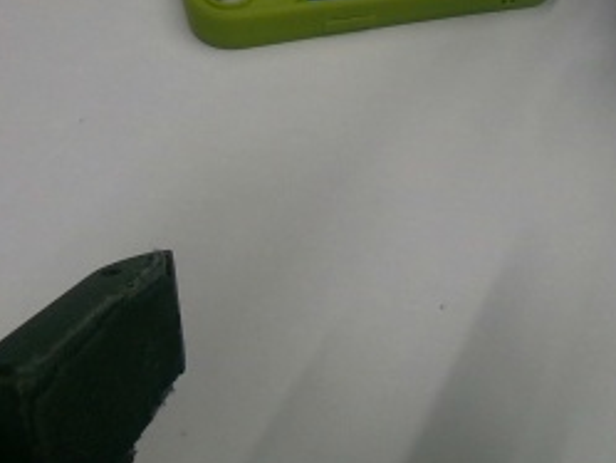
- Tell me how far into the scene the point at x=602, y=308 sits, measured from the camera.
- 148 millimetres
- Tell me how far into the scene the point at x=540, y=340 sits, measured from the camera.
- 143 millimetres
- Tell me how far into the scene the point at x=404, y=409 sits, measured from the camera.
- 134 millimetres
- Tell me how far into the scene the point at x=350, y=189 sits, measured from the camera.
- 169 millimetres
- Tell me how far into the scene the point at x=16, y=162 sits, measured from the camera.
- 175 millimetres
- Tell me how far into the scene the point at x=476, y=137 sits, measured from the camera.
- 180 millimetres
